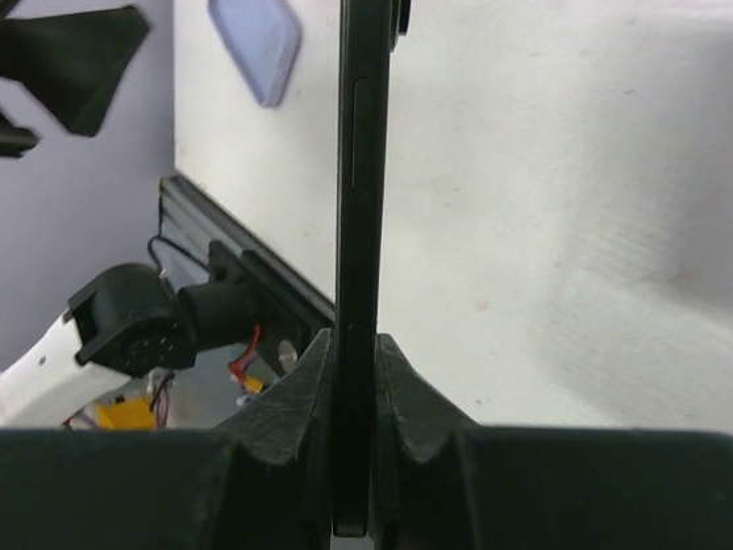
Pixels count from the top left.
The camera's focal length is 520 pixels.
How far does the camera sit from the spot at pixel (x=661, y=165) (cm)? 19.1
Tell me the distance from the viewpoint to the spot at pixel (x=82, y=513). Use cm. 3.0
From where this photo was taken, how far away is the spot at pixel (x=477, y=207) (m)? 0.266
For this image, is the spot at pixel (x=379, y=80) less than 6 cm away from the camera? nope
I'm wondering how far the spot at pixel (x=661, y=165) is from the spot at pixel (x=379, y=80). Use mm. 151
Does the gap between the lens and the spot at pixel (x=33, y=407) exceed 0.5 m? nope
